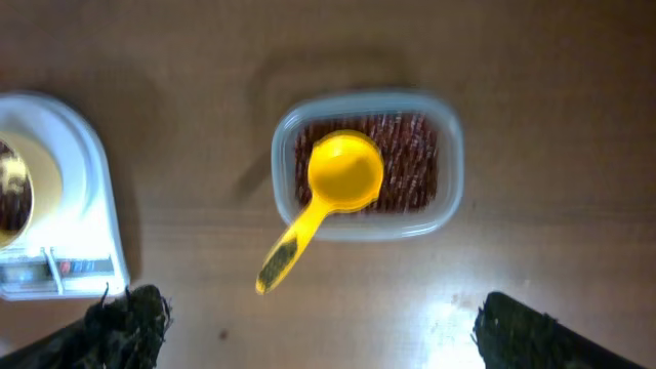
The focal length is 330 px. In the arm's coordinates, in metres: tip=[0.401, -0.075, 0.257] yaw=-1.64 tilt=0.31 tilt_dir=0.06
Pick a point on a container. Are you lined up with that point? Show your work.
Container: pixel (372, 227)
Spot straight below the gripper: (335, 198)
Error right in the picture ≈ 0.033 m
Error up in the picture ≈ -0.026 m
Picture right, in the arm's axes = (cos(yaw), sin(yaw)) = (cos(-1.64), sin(-1.64)) = (-0.069, -0.998)
Picture up, in the arm's axes = (-sin(yaw), cos(yaw)) = (0.998, -0.069)
Move = error right × picture right + error up × picture up = 0.033 × (-0.069, -0.998) + (-0.026) × (0.998, -0.069) = (-0.028, -0.031) m
New position = tip + move = (0.401, -0.075) + (-0.028, -0.031) = (0.373, -0.106) m
Distance to move = √((-0.028)² + (-0.031)²) = 0.042 m
Lined up (within 0.02 m)? 0.042 ≥ 0.02, so no
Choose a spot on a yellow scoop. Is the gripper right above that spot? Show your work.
Yellow scoop: pixel (344, 169)
Spot straight below the gripper: (335, 198)
Error right in the picture ≈ 0.008 m
Error up in the picture ≈ 0.024 m
Picture right, in the arm's axes = (cos(yaw), sin(yaw)) = (cos(-1.64), sin(-1.64)) = (-0.069, -0.998)
Picture up, in the arm's axes = (-sin(yaw), cos(yaw)) = (0.998, -0.069)
Move = error right × picture right + error up × picture up = 0.008 × (-0.069, -0.998) + 0.024 × (0.998, -0.069) = (0.023, -0.010) m
New position = tip + move = (0.401, -0.075) + (0.023, -0.010) = (0.424, -0.085) m
Distance to move = √(0.023² + (-0.010)²) = 0.025 m
Lined up (within 0.02 m)? 0.025 ≥ 0.02, so no
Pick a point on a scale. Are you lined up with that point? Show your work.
Scale: pixel (63, 261)
Spot straight below the gripper: (335, 198)
Error right in the picture ≈ -0.303 m
Error up in the picture ≈ -0.086 m
Picture right, in the arm's axes = (cos(yaw), sin(yaw)) = (cos(-1.64), sin(-1.64)) = (-0.069, -0.998)
Picture up, in the arm's axes = (-sin(yaw), cos(yaw)) = (0.998, -0.069)
Move = error right × picture right + error up × picture up = -0.303 × (-0.069, -0.998) + (-0.086) × (0.998, -0.069) = (-0.065, 0.308) m
New position = tip + move = (0.401, -0.075) + (-0.065, 0.308) = (0.336, 0.233) m
Distance to move = √((-0.065)² + 0.308²) = 0.315 m
Lined up (within 0.02 m)? 0.315 ≥ 0.02, so no
